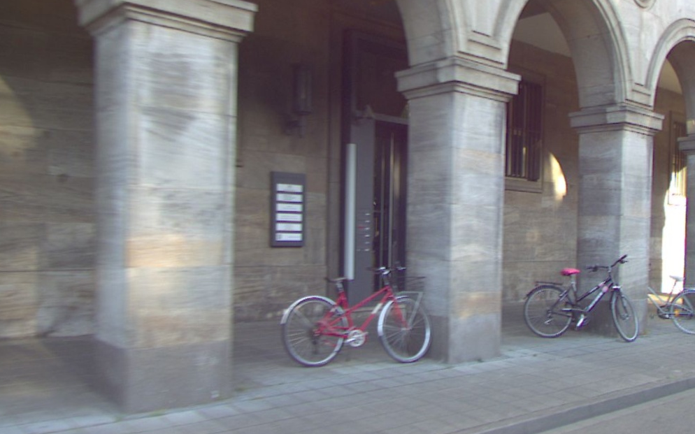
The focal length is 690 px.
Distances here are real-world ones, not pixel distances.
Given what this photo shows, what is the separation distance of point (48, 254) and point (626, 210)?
25.5 feet

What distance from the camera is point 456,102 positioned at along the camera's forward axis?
7611mm

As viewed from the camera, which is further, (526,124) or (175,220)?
(526,124)

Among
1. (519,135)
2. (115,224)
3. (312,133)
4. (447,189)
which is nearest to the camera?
(115,224)

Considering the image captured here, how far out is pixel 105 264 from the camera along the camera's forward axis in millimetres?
5575

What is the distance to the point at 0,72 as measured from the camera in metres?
7.90

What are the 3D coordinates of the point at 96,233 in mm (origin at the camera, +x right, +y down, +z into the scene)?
(-2050, 130, 5708)

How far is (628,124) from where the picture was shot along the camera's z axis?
9957mm

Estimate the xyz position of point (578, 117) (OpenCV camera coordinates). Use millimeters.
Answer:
(3462, -1420, 10398)

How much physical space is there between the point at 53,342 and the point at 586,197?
24.6ft

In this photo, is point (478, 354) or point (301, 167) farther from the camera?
point (301, 167)

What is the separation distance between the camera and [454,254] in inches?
299

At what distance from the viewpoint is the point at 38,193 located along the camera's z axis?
813 centimetres

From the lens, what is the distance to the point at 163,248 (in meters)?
5.41

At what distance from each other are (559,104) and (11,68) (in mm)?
10854

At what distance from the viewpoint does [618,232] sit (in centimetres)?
994

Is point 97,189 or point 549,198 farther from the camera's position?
point 549,198

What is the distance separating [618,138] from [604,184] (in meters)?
0.67

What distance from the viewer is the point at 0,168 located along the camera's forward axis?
7846 millimetres

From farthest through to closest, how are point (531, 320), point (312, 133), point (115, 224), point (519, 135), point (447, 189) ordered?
point (519, 135), point (312, 133), point (531, 320), point (447, 189), point (115, 224)

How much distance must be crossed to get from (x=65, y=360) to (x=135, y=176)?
2.48 meters

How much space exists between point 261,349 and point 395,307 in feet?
5.18

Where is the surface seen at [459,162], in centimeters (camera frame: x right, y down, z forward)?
(123, -58, 765)
